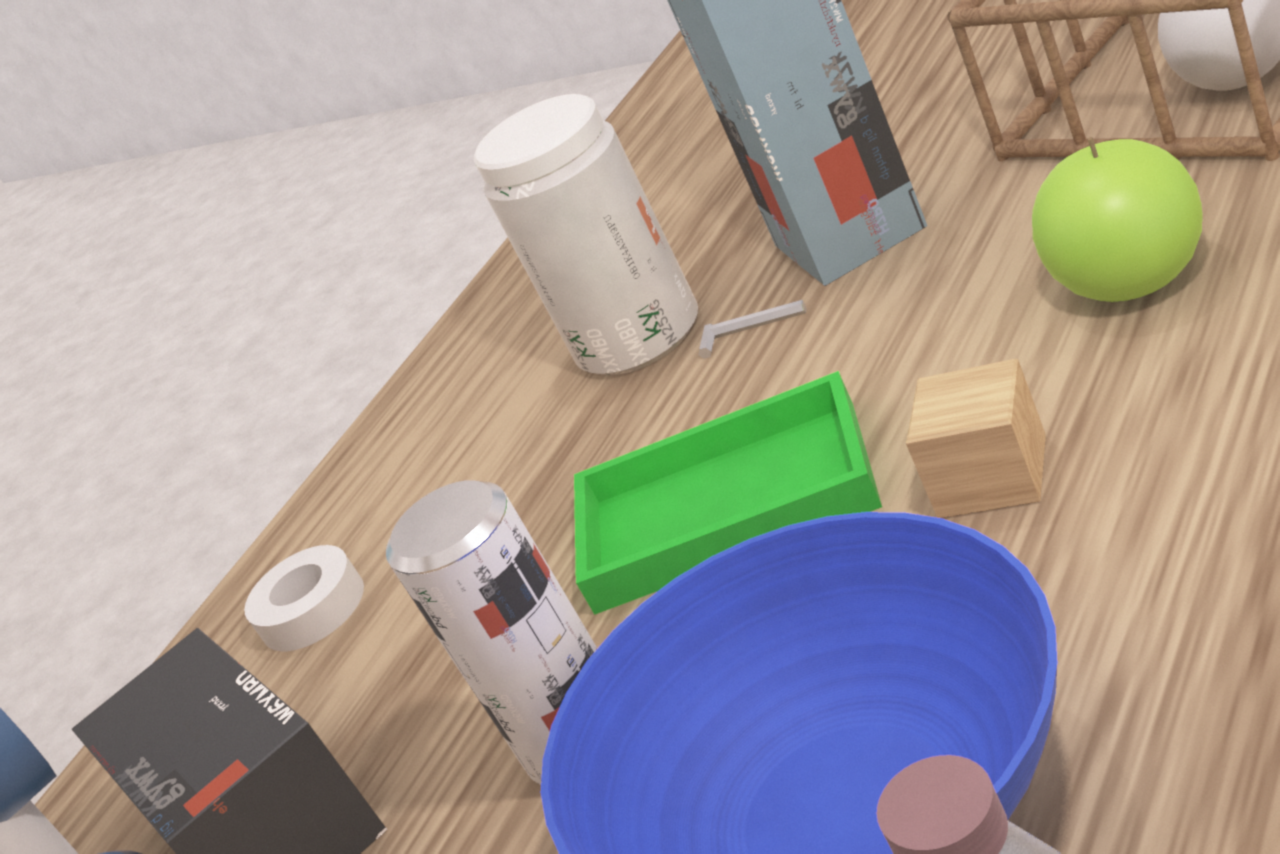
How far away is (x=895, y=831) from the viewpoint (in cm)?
41.7

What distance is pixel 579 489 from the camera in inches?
33.60

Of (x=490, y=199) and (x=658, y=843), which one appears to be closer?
(x=658, y=843)

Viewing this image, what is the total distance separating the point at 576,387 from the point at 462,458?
0.078 meters

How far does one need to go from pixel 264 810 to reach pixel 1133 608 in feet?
1.190

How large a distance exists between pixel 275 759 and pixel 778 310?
391 mm

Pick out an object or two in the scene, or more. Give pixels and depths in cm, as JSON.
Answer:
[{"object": "hex key", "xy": [747, 324], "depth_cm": 94.9}, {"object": "jar", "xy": [586, 235], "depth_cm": 91.6}]

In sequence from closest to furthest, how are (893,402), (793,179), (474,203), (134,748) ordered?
(134,748)
(893,402)
(793,179)
(474,203)

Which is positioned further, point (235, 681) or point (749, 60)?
point (749, 60)

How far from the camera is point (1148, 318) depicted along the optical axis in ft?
2.637

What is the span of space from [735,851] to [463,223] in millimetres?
2962

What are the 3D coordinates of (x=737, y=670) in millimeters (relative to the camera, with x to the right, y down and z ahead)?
(40, 99, 686)

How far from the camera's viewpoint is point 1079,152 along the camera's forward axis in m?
0.809

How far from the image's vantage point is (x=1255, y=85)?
84.4 cm

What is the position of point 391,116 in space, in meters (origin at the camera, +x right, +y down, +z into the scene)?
(-0.630, -0.787, 4.269)

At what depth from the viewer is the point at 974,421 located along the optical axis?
2.352ft

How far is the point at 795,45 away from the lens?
88.9 cm

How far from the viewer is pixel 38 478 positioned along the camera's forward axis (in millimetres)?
3382
